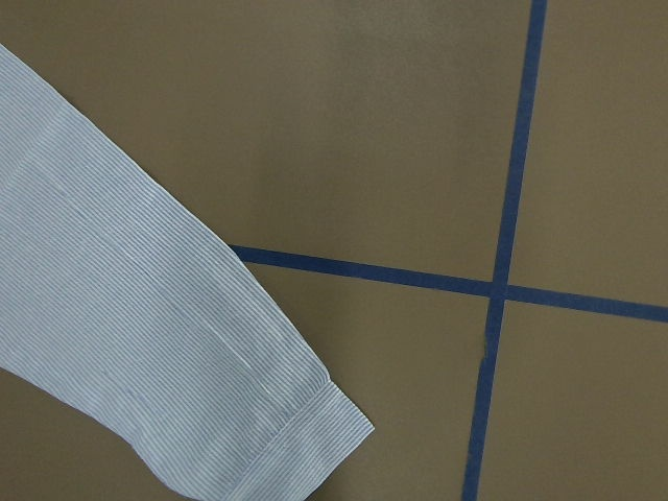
(1) In this picture, how far from the camera is the point at column 445, row 362? Answer in a sentence.
Solution: The range from the camera to the point at column 445, row 362 is 318mm.
(2) In this picture, how far from the camera is the point at column 257, row 80? Answer in a sentence.
Solution: The range from the camera to the point at column 257, row 80 is 327mm.
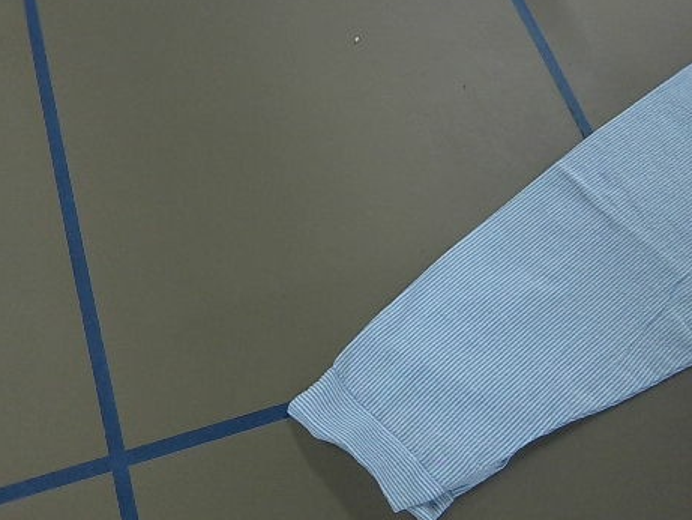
(3) In this picture, how far from the camera is the point at column 628, row 346? Answer in a sentence.
Solution: The range from the camera to the point at column 628, row 346 is 493mm.
(4) In this picture, how far from the camera is the point at column 670, row 302? Answer in a sentence.
Solution: The range from the camera to the point at column 670, row 302 is 509mm.
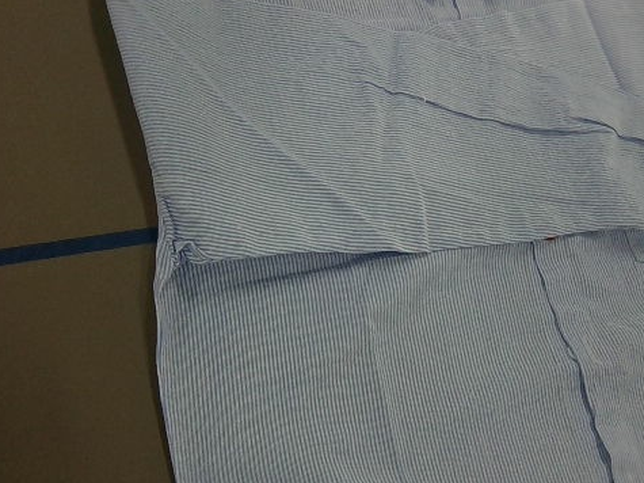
(5) In this picture, how far from the camera is the point at column 186, row 12? Answer in a sentence.
Solution: The range from the camera to the point at column 186, row 12 is 443mm.
(6) In this picture, how far from the camera is the point at column 511, row 311? Answer in a sentence.
Solution: The range from the camera to the point at column 511, row 311 is 416mm.
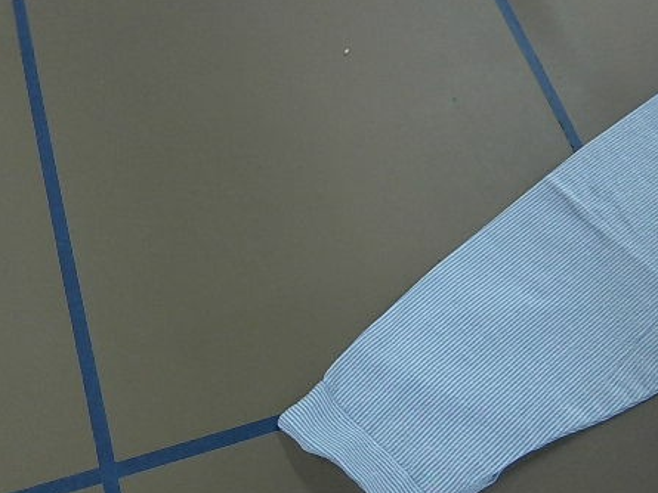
(7) In this picture, how far from the camera is the point at column 394, row 174? Answer in a sentence.
Solution: The range from the camera to the point at column 394, row 174 is 533mm.
(8) In this picture, how far from the camera is the point at column 382, row 247? Answer in a sentence.
Solution: The range from the camera to the point at column 382, row 247 is 507mm.
